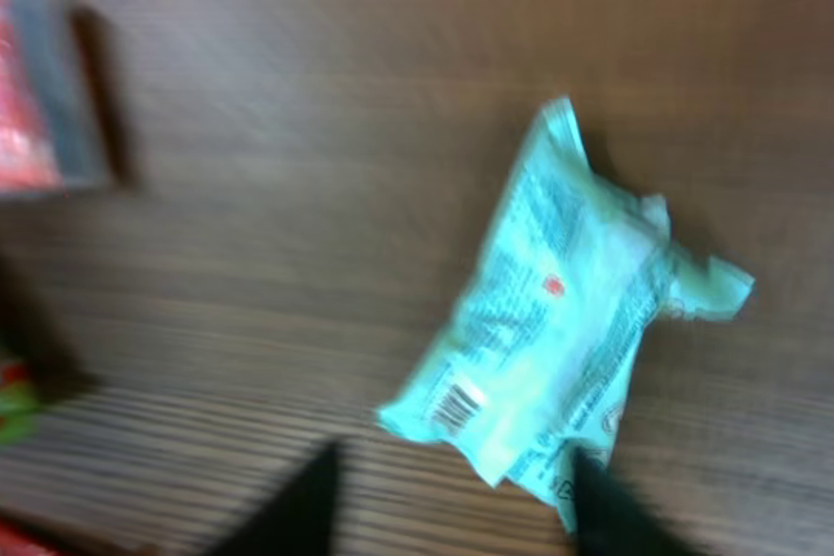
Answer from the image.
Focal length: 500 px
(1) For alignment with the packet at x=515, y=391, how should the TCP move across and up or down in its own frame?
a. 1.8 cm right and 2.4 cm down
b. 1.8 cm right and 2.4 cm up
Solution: a
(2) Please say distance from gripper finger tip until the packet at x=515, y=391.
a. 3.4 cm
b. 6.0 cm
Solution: b
